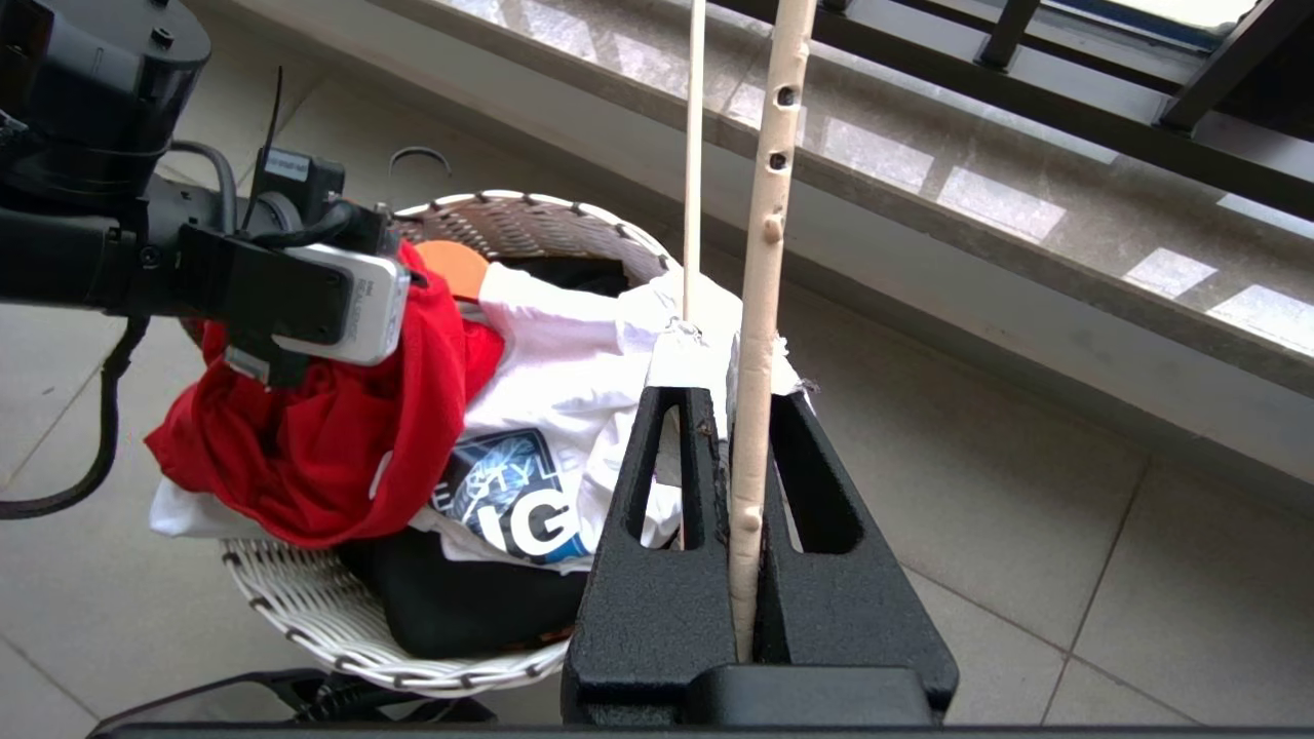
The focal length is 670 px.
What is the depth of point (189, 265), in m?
0.261
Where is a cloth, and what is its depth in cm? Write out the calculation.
Pixel: (467, 609)
Endpoints: (436, 657), (461, 562)
Span in pixels = √((461 − 436)² + (657 − 562)²) = 98 px
True span ≈ 6.2 cm
Distance = focal length × true span ÷ span in pixels = 670 × 6.2 ÷ 98 = 42.4 cm
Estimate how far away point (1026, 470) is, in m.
0.713
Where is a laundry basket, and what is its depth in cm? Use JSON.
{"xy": [303, 591], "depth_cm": 47.1}
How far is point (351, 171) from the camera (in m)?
0.943
